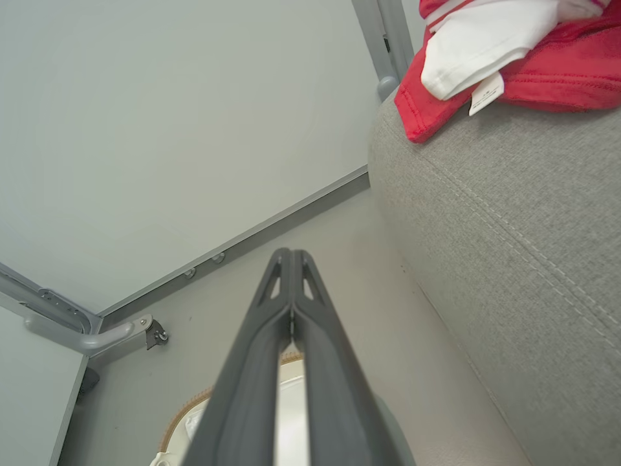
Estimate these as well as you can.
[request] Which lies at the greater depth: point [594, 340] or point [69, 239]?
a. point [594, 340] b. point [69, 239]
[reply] b
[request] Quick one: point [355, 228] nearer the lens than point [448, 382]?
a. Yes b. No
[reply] b
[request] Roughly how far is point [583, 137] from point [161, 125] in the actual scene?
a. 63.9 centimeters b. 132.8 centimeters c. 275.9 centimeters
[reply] a
